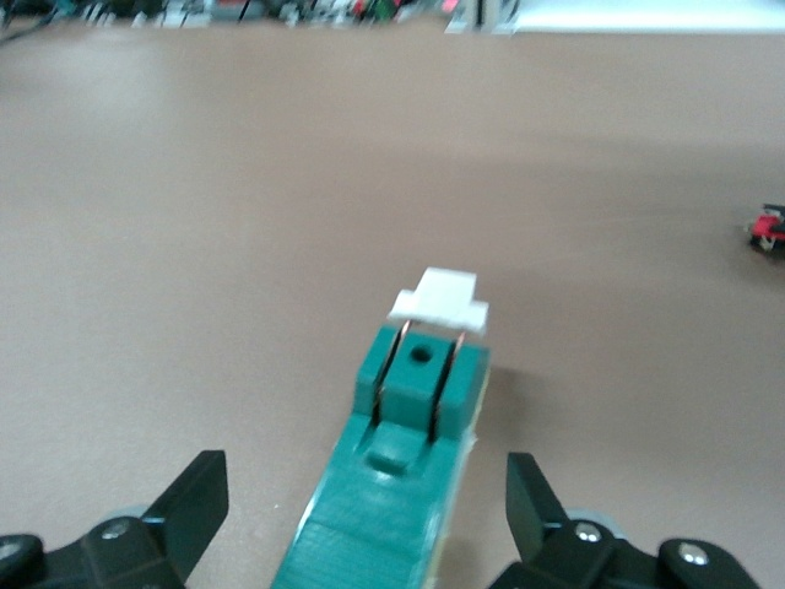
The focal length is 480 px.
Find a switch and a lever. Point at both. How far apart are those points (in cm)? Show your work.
Switch: at (393, 491), depth ~ 15.7 cm
Lever: at (439, 301), depth ~ 20.3 cm
Offset across the image ~ 6.6 cm
Depth offset = 20.3 - 15.7 = 4.6 cm
Straight-line distance = sqrt(offset across the image**2 + depth offset**2) = sqrt(6.6**2 + 4.6**2) = 8.0 cm
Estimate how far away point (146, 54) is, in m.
0.609
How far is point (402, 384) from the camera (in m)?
0.170
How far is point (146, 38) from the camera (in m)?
0.657
